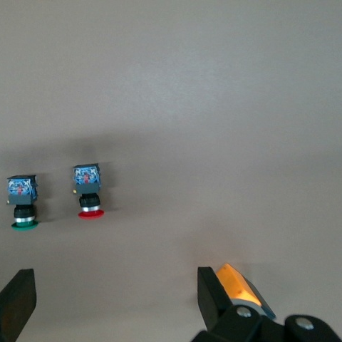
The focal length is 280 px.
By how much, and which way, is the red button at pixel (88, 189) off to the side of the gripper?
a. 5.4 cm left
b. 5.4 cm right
a. 5.4 cm left

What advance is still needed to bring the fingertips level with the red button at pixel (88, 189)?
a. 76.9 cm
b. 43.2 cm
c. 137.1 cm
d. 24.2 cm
d. 24.2 cm

